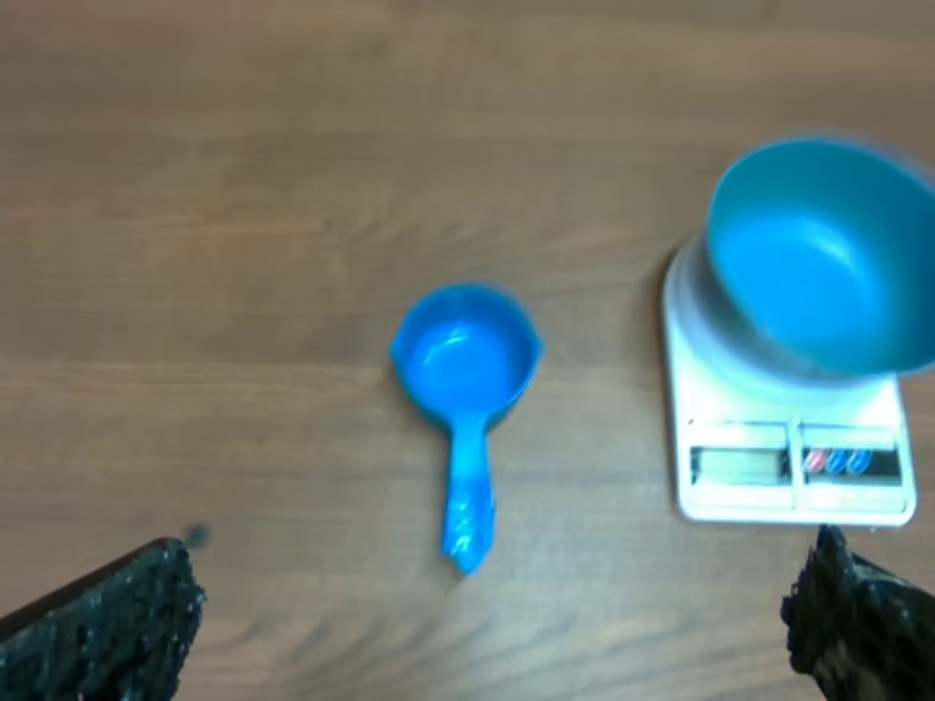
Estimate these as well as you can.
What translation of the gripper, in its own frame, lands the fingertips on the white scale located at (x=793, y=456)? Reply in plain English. The hand-frame displacement from the fingertips to the white scale located at (x=793, y=456) is 0.183 metres to the right, 0.166 metres down and 0.264 metres forward.
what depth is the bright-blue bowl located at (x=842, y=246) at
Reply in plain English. The camera is 0.442 metres from the bright-blue bowl located at (x=842, y=246).
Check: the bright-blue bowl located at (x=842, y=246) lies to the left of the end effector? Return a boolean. False
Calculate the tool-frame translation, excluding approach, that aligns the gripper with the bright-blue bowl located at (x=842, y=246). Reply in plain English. To line the gripper up with the bright-blue bowl located at (x=842, y=246) in its own frame, it should move 0.234 metres to the right and 0.055 metres down.
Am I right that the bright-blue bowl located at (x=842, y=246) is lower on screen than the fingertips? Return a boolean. False.
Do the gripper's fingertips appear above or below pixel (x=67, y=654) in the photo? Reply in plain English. The gripper's fingertips appear above pixel (x=67, y=654) in the photo.
